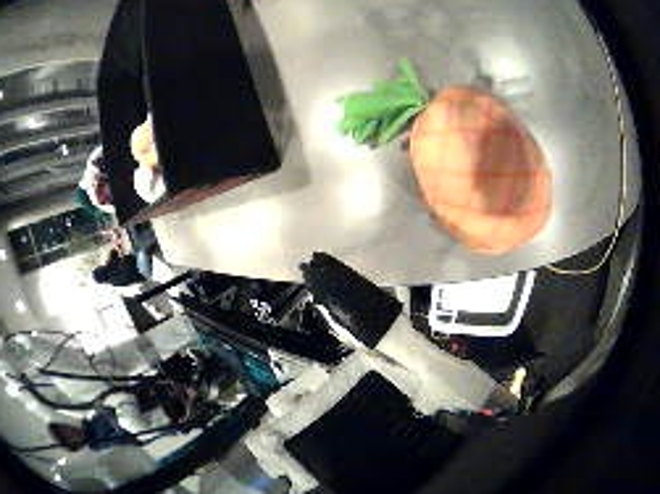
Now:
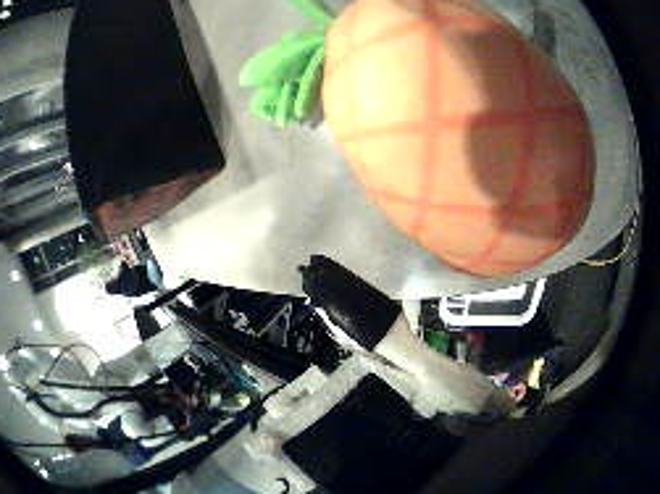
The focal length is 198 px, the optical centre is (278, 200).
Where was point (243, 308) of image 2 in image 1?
[267, 299]
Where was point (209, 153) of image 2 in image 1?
[266, 154]
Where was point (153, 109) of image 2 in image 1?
[224, 107]
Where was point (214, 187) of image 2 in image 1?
[259, 185]
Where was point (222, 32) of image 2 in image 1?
[290, 48]
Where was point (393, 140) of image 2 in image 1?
[459, 177]
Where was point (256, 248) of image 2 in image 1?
[296, 241]
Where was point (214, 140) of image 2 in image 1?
[270, 143]
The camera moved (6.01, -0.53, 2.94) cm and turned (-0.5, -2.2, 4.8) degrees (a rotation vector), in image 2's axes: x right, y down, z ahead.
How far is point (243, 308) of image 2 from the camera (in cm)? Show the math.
Same point in image 1: (267, 299)
Lens distortion: too large to triangulate
Depth ≈ 29.6 cm
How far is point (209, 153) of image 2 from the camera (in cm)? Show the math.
Same point in image 1: (266, 154)
Lens distortion: small
Corrected for the turn = (266, 154) rotated by (0.5, 2.2, -4.8) degrees = (270, 153)
Disparity in x = 270 - 209 = 61 px
Pixels from centre = 270 - 278 = -8 px
Depth = (focal length · move right - pixels from centre · move ahead) / disparity = (198 · 6.01 - (-8) · 2.94) / 61 = (1189.98 - (-23.52)) / 61 = 1213.5 / 61 = 19.9 cm
